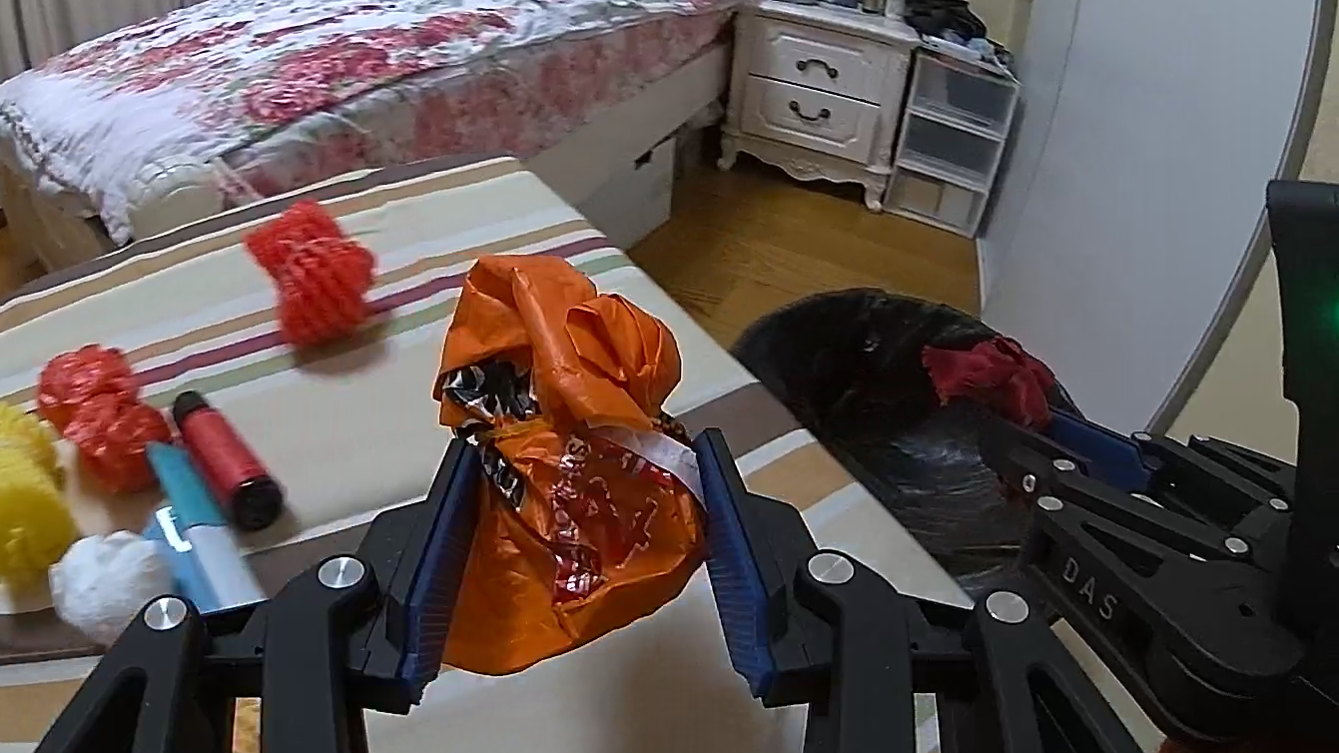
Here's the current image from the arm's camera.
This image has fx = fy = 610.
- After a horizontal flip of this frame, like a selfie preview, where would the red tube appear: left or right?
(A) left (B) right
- B
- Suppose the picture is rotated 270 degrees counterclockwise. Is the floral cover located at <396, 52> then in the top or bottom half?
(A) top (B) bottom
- A
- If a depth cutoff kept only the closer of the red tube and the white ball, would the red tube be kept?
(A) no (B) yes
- A
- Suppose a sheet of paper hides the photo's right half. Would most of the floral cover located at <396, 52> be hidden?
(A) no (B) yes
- A
